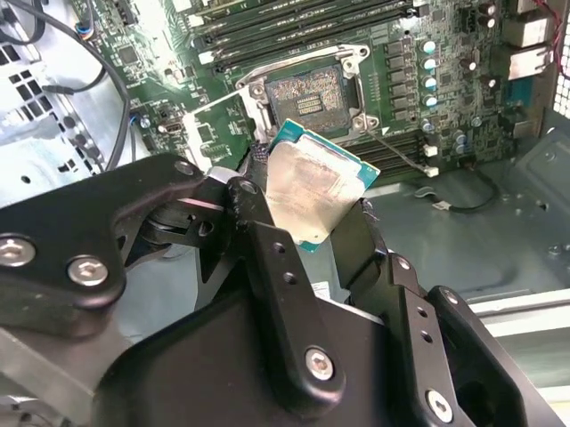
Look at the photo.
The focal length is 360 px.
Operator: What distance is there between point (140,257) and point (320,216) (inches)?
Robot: 3.2 in
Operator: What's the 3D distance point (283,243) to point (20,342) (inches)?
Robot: 2.2 in
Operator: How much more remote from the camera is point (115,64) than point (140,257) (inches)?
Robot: 6.7 in
